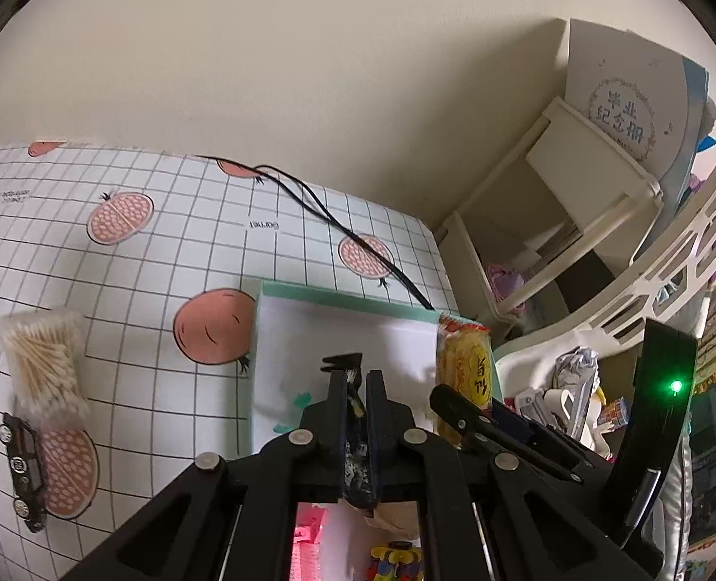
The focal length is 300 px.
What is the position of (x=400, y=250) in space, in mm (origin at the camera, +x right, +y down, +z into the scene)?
(53, -49, 361)

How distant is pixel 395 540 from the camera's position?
0.153 metres

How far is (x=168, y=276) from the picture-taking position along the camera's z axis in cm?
20.1

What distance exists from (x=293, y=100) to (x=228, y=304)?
0.270 m

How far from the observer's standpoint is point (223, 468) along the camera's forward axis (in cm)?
5.9

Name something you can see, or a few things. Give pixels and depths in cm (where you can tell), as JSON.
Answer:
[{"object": "cotton swab pack", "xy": [43, 363]}, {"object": "packet", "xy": [466, 373], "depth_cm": 18.1}, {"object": "black toy car", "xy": [24, 465]}, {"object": "black cable", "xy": [330, 212]}, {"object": "white basket", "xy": [646, 285]}]

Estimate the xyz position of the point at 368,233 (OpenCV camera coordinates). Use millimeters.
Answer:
(13, -67, 348)

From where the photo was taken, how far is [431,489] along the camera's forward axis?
54mm

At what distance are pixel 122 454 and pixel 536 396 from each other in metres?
0.424

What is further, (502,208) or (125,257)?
(502,208)

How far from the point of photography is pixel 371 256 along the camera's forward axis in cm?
32.9

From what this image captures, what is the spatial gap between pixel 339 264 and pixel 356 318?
0.067 meters

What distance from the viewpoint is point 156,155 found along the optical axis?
257 mm

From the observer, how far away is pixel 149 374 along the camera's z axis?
158 millimetres

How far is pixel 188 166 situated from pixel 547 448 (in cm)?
40.9

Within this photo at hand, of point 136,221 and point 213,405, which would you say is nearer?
point 213,405

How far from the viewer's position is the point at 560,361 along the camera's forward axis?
0.368 m

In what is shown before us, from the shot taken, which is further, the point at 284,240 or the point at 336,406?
the point at 284,240
